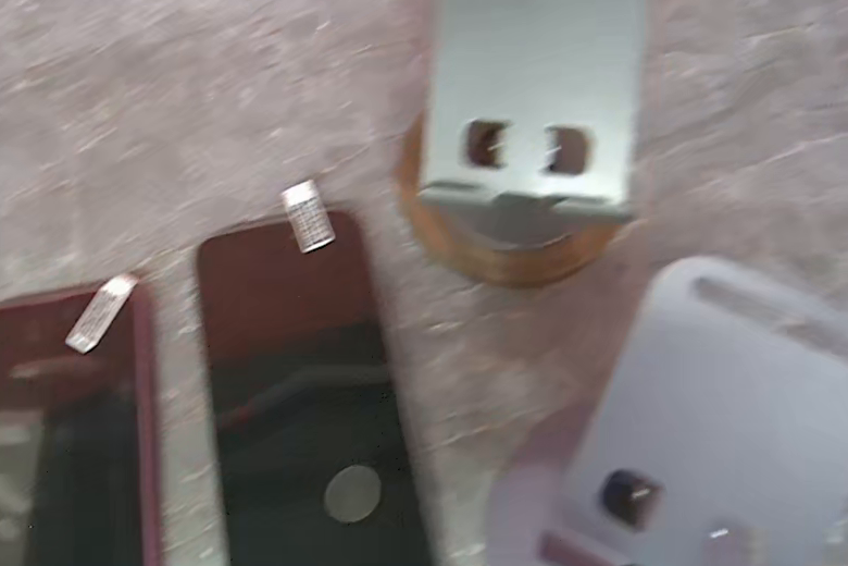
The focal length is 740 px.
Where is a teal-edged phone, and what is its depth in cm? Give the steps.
Position in the image: (313, 437)
Opposite edges: (216, 449), (403, 409)
Apparent size = sqrt((403 - 216)^2 + (449 - 409)^2) = 191 px
True size: about 6.8 cm
Depth = focal length * true size / apparent size = 740 * 6.8 / 191 = 26.3 cm
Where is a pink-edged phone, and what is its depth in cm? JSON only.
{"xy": [54, 518], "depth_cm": 25.5}
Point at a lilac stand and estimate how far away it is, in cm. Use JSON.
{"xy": [711, 457], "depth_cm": 18.2}
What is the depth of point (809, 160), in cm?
31.0
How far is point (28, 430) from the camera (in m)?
0.268
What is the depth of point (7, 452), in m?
0.266
